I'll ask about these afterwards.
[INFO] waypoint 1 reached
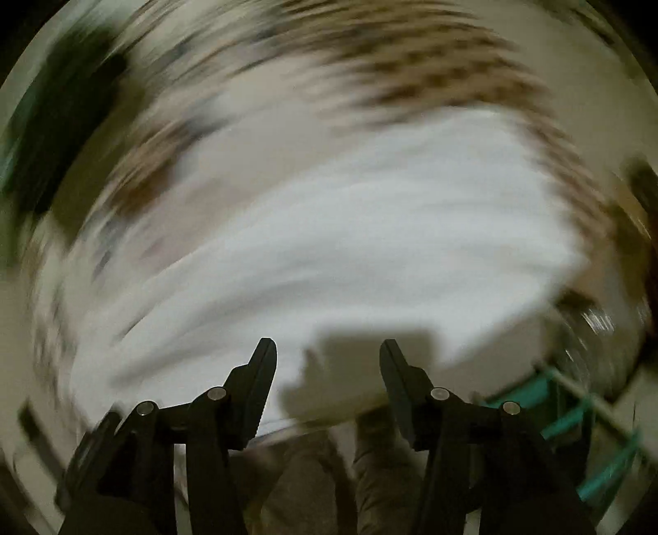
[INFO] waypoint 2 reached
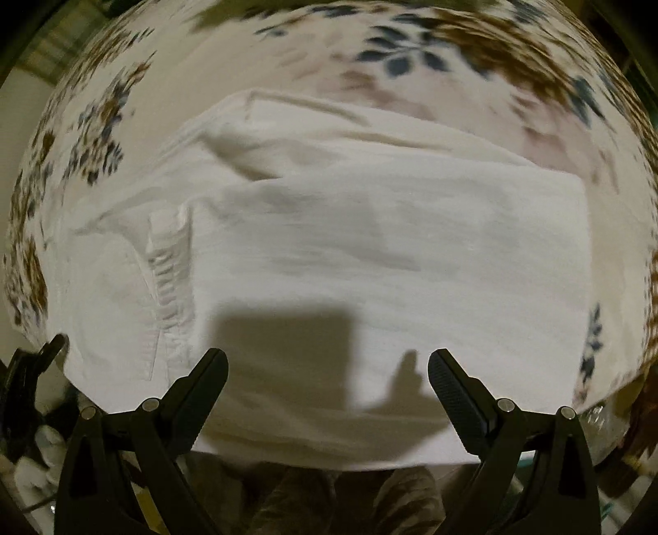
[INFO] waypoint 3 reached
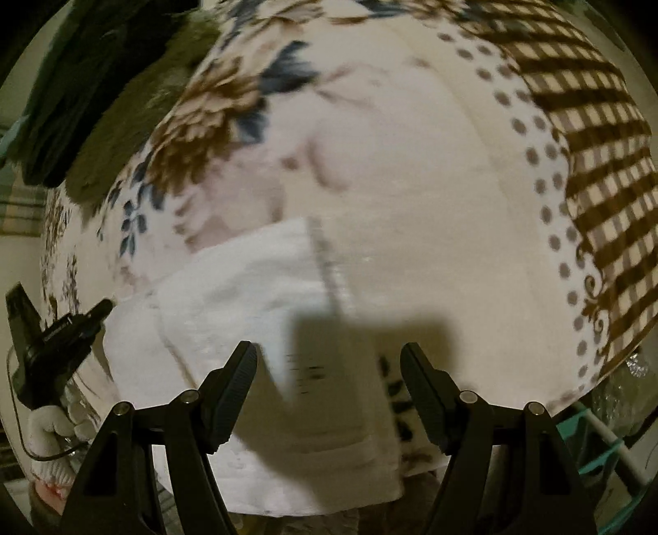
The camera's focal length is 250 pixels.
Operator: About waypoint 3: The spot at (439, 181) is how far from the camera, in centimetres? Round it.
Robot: Approximately 13 centimetres
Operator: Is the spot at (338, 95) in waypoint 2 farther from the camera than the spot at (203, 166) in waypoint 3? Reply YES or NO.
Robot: NO
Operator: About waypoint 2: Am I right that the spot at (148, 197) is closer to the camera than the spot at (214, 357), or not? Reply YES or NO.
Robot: NO
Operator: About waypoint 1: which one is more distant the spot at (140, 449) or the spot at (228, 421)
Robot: The spot at (228, 421)
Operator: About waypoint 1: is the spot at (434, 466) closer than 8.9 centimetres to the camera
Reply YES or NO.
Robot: YES
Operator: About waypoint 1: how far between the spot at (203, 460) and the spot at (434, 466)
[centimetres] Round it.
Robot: Approximately 6 centimetres
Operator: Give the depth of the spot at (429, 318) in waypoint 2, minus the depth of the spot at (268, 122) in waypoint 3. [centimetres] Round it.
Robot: -4 centimetres
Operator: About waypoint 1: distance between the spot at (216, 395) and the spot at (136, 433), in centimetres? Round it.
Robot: Approximately 3 centimetres
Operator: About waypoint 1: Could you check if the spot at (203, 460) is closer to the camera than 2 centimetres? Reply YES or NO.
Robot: NO
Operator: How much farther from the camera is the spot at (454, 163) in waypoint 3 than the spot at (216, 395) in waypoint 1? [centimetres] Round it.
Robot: 5 centimetres
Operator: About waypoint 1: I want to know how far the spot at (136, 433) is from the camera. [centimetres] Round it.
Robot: Approximately 5 centimetres
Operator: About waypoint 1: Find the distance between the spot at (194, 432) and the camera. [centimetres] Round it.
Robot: Approximately 5 centimetres
